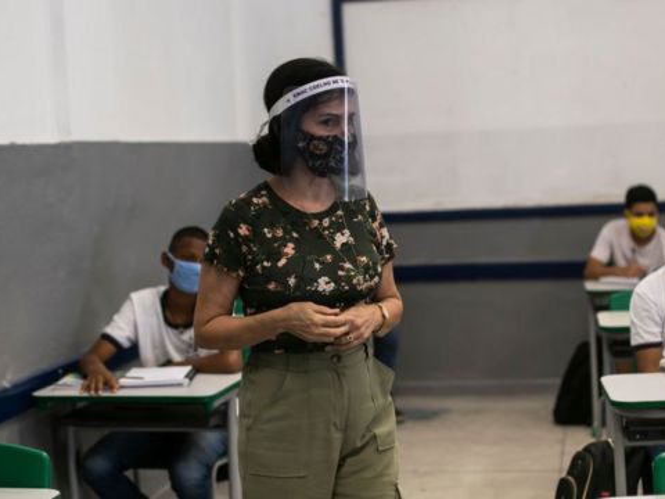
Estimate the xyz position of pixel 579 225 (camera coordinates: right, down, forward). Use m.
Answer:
(1.50, -0.15, 6.65)

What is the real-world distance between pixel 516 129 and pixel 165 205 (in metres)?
2.55

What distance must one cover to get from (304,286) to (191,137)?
11.2 ft

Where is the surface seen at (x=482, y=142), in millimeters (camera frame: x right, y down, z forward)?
(920, -658, 6757)

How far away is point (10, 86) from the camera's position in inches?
146

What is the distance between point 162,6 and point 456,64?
2.24 metres

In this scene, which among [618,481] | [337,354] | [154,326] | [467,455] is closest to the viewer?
[337,354]

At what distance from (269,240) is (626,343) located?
310cm

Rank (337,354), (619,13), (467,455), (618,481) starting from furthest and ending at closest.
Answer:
(619,13)
(467,455)
(618,481)
(337,354)

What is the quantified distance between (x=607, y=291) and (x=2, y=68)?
3.24 m

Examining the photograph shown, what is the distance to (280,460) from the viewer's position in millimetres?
2190

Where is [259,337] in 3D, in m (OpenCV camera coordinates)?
(-0.14, 0.17, 2.17)

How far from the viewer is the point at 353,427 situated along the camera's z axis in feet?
7.23

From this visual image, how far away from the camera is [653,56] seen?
21.4 feet

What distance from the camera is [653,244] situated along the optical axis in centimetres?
594

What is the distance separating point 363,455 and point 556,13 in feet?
16.1

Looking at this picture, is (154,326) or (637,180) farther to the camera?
(637,180)

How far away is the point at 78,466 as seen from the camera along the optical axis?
13.0ft

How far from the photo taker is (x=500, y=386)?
682 cm

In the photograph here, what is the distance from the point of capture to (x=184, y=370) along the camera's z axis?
381cm

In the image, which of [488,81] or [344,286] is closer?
[344,286]

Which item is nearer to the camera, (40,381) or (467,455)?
(40,381)

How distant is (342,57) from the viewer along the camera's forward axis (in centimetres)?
690
